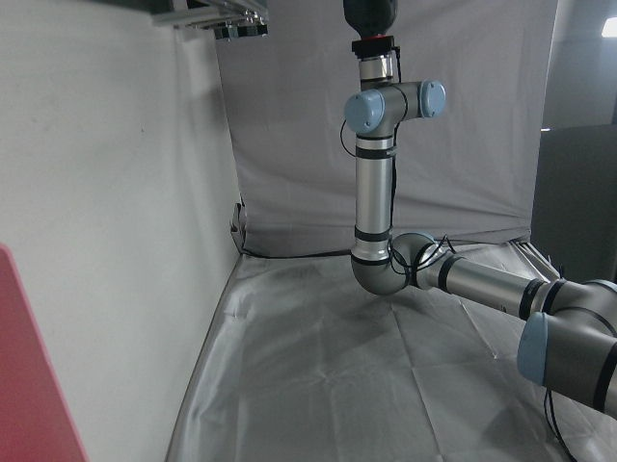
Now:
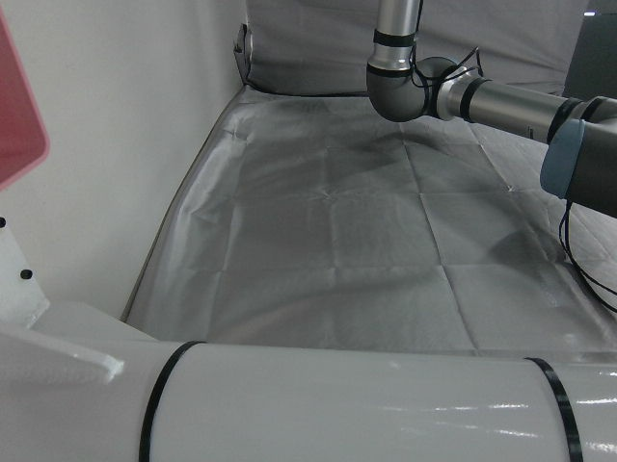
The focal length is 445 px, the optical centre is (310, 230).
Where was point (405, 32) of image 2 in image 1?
[381, 229]
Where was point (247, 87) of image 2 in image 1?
[243, 256]
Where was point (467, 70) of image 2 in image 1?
[439, 247]
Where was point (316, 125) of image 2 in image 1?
[310, 293]
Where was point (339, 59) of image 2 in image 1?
[325, 222]
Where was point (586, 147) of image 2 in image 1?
[551, 347]
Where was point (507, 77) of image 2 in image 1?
[478, 227]
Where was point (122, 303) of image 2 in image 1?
out of view
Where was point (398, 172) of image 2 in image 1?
[390, 344]
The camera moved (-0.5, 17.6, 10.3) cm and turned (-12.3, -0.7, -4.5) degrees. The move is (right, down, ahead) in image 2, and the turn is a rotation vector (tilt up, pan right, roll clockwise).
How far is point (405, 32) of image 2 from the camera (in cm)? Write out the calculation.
In image 1: (381, 229)
Lens distortion: small
Without the rotation = (381, 229) rotated by (12.3, 0.7, 4.5) degrees = (392, 138)
Shift in y = 138 - 32 = 106 px
Pixels from centre = 138 - 230 = -92 px
Depth = (focal length · move down - pixels from centre · move ahead) / shift = (445 · 17.6 - (-92) · 10.3) / 106 = (7832 - (-947.6)) / 106 = 8779.6 / 106 = 82.8 cm
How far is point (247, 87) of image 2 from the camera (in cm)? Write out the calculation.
In image 1: (243, 256)
Lens distortion: small
Without the rotation = (243, 256) rotated by (12.3, 0.7, 4.5) degrees = (250, 155)
Shift in y = 155 - 87 = 68 px
Pixels from centre = 155 - 230 = -75 px
Depth = (focal length · move down - pixels from centre · move ahead) / shift = (445 · 17.6 - (-75) · 10.3) / 68 = (7832 - (-772.5)) / 68 = 8604.5 / 68 = 126.5 cm
